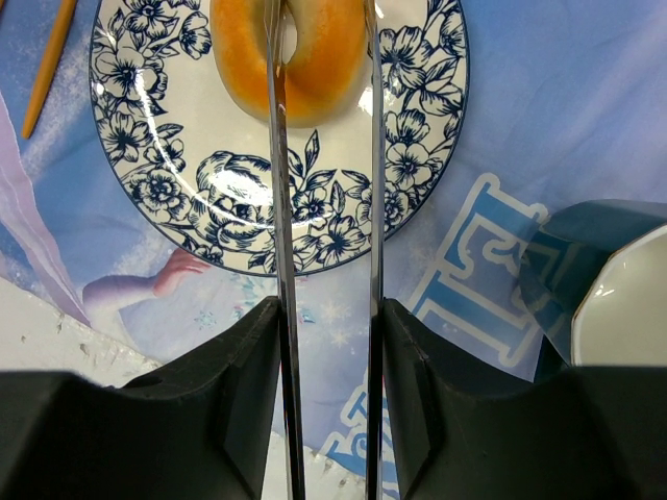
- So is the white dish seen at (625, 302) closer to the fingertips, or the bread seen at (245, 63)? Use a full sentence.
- Of the white dish seen at (625, 302) and the bread seen at (245, 63), the fingers are closer to the bread.
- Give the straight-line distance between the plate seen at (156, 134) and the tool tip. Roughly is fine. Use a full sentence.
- From the end effector fingertips to the plate seen at (156, 134) it is 18 cm.
